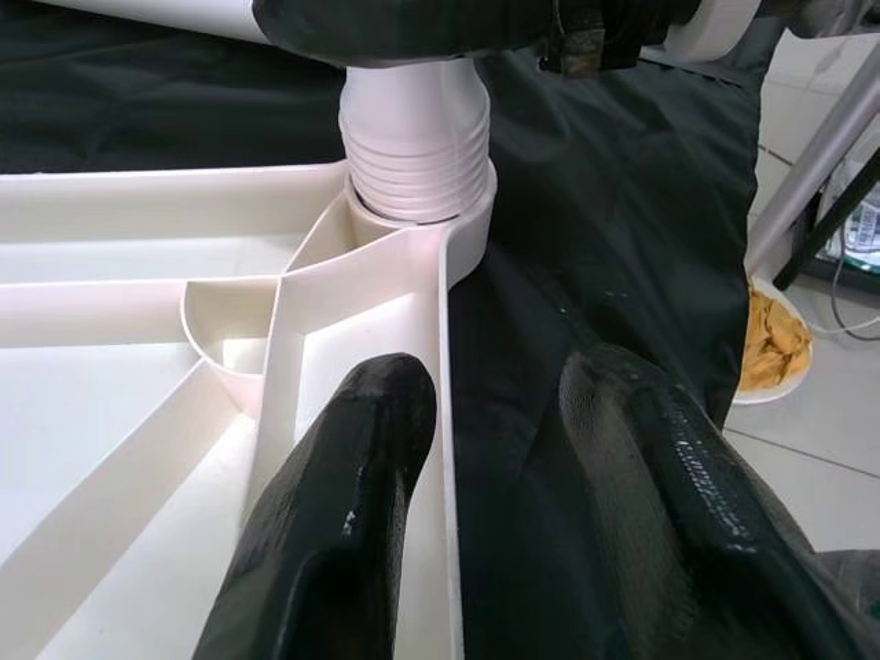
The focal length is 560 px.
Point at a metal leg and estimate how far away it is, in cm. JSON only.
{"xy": [857, 106], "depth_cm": 62.6}
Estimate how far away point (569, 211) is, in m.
0.26
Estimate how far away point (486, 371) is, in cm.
20.9
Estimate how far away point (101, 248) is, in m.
0.23
